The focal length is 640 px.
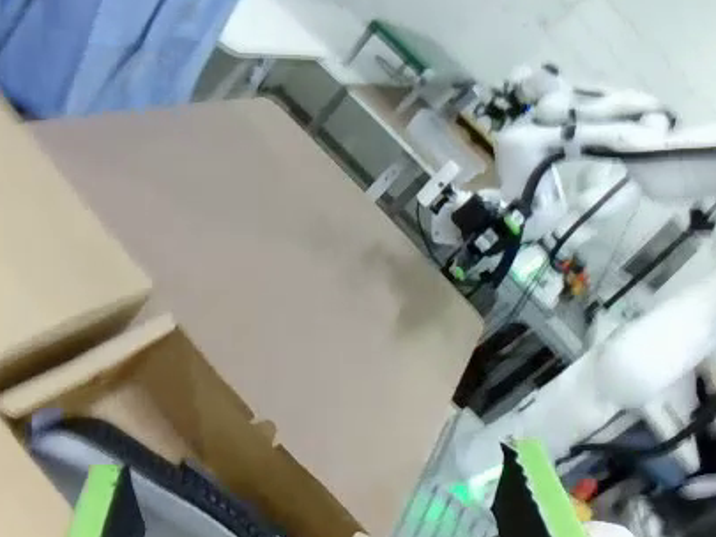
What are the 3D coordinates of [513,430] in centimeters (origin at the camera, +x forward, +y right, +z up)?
(103.3, 26.4, -26.6)

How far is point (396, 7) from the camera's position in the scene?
3460 millimetres

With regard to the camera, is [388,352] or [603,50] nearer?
[388,352]

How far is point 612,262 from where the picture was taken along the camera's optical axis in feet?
9.439

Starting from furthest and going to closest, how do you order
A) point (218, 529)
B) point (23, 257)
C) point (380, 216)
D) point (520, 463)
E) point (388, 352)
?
point (380, 216), point (388, 352), point (23, 257), point (218, 529), point (520, 463)

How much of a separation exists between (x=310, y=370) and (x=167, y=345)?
237 mm

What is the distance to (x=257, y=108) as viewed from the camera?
3.670 feet

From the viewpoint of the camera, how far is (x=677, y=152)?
0.887 meters

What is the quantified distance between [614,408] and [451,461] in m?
0.286

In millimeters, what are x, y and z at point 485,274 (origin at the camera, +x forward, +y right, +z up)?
(950, 191, -8)

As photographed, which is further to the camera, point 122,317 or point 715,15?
point 715,15

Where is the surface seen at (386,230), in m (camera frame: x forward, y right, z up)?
(1.150, 0.051, 0.068)

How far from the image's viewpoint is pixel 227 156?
0.917m

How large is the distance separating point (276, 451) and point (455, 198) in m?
0.583

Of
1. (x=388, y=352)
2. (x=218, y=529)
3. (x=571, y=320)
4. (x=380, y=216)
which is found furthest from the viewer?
(x=571, y=320)

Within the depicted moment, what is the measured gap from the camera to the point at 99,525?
10.0 centimetres

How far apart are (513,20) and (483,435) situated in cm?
284.6

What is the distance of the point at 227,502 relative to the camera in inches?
14.71

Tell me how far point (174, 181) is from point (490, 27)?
3.003 m

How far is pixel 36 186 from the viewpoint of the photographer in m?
0.471

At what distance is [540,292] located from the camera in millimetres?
2197

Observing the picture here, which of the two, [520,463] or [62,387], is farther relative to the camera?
[62,387]

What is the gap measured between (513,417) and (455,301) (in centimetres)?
23.3
